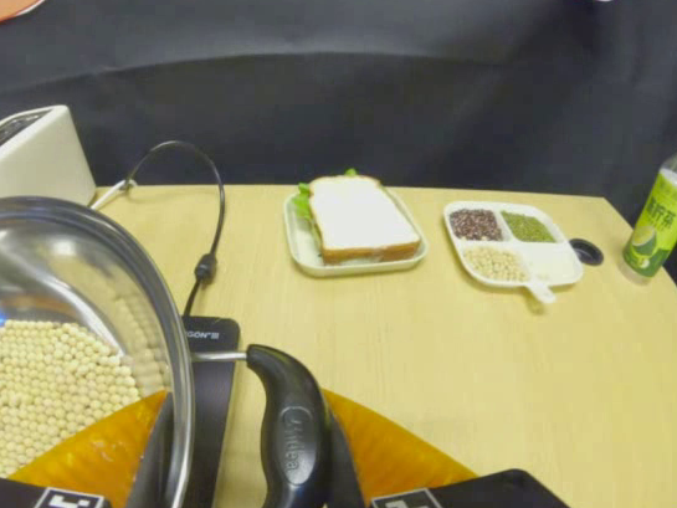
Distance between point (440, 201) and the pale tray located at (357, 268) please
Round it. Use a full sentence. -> The straight-line distance between point (440, 201) and the pale tray located at (357, 268) is 20 centimeters.
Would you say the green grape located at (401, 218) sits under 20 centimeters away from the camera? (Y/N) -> I can't answer that: there isn't a green grape in the photo.
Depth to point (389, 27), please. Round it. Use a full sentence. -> Looking through the camera, point (389, 27) is about 53 centimeters away.
